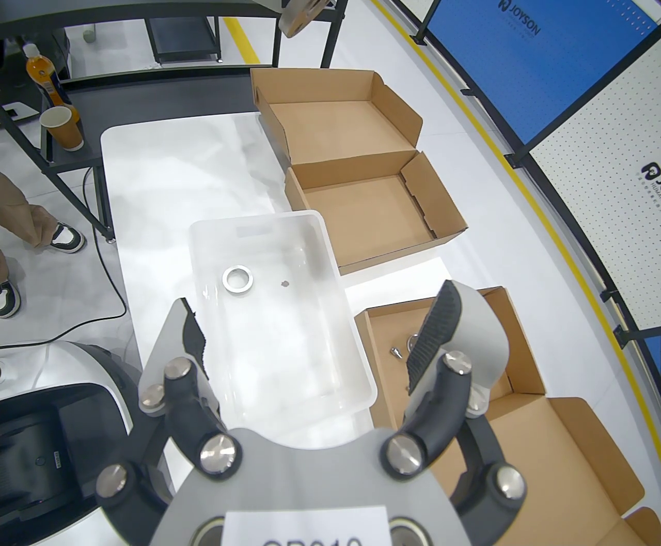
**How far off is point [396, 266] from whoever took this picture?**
504 mm

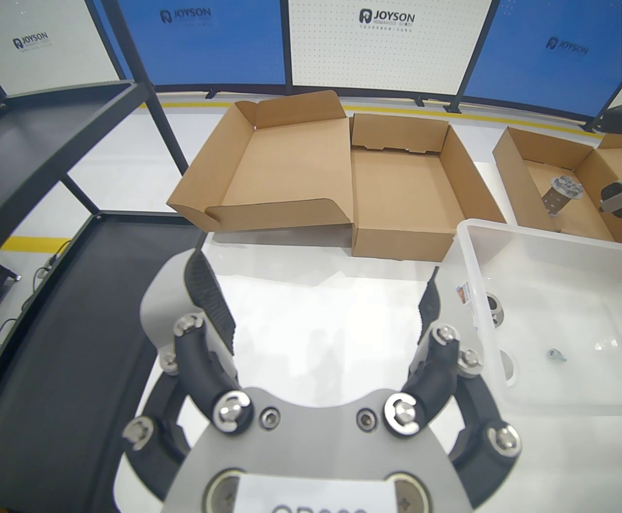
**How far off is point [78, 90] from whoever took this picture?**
376 mm

